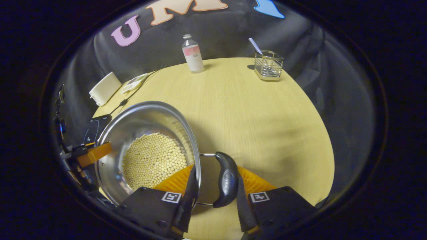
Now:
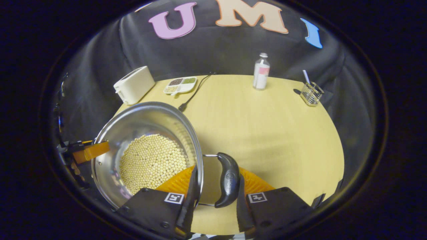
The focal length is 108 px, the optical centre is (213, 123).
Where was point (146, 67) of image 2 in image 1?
[112, 73]
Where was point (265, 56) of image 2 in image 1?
[188, 36]
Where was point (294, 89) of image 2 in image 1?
[248, 65]
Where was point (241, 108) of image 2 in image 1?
[162, 95]
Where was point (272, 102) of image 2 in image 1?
[202, 83]
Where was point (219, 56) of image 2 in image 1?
[165, 50]
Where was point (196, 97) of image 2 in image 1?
[138, 92]
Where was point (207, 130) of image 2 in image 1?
hidden
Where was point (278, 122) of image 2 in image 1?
[194, 104]
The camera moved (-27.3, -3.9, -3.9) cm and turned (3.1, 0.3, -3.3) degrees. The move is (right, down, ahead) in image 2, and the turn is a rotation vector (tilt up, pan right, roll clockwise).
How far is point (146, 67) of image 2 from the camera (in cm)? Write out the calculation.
Same point in image 1: (112, 73)
Lens distortion: too large to triangulate
Estimated depth: about 42.4 cm
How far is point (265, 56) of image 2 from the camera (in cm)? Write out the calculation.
Same point in image 1: (188, 36)
Lens distortion: too large to triangulate
Estimated depth: about 30.6 cm
